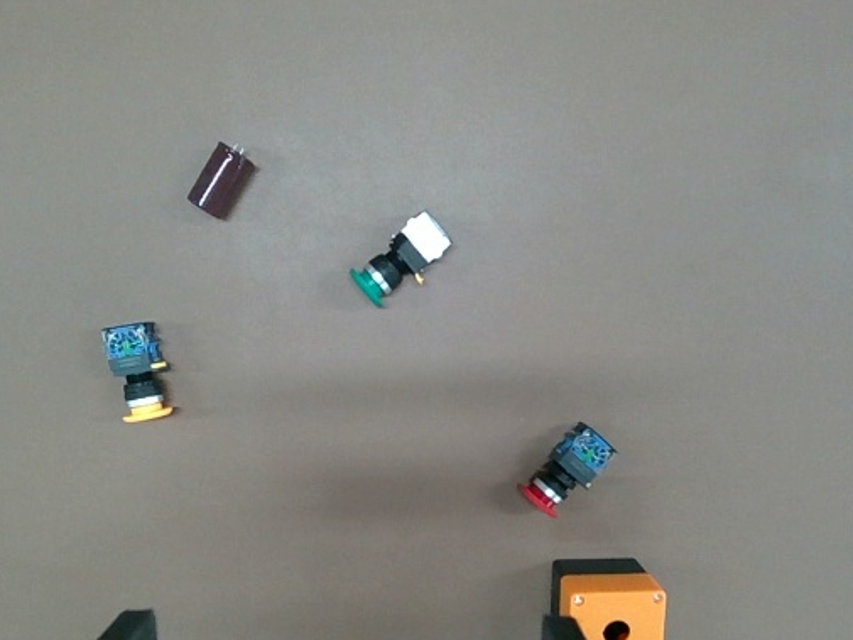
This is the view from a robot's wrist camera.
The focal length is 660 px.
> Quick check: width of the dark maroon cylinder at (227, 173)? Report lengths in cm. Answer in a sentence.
For the dark maroon cylinder at (227, 173), the width is 3.2 cm.
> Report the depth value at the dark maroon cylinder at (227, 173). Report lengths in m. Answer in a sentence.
From the lens, the dark maroon cylinder at (227, 173) is about 0.495 m away.
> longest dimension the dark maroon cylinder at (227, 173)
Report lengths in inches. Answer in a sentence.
The real-world length of the dark maroon cylinder at (227, 173) comes to approximately 2.0 in.
